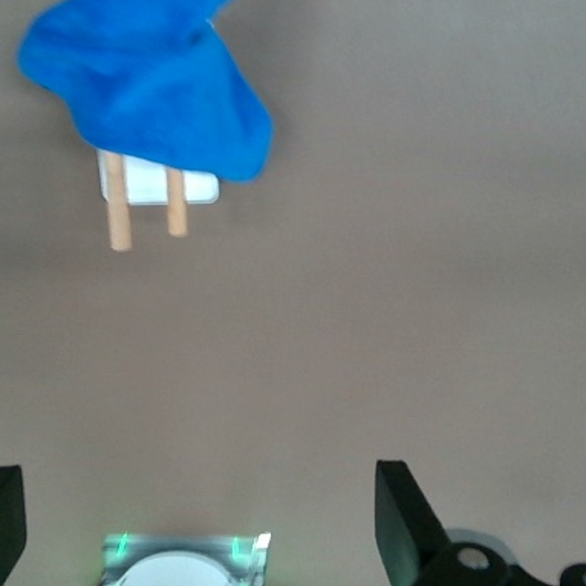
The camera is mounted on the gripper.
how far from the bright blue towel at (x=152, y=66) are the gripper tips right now I'd put it at 11.6 in.
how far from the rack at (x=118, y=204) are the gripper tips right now I'd put it at 11.4 in.
